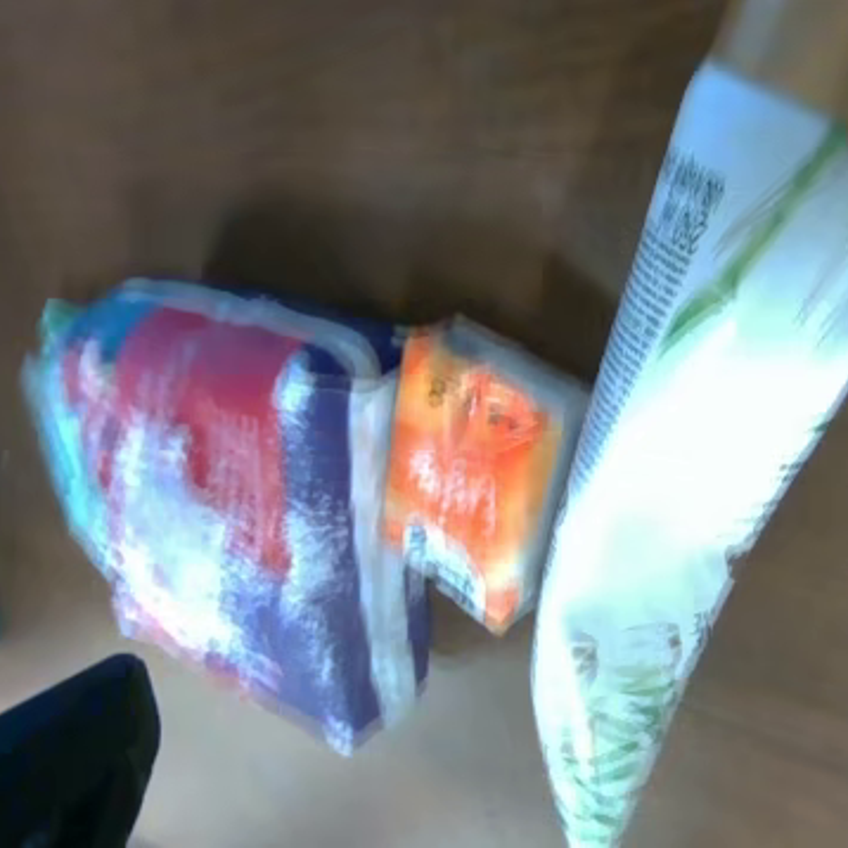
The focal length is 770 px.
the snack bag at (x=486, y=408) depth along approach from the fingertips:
0.11 m
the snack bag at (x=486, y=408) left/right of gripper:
Left
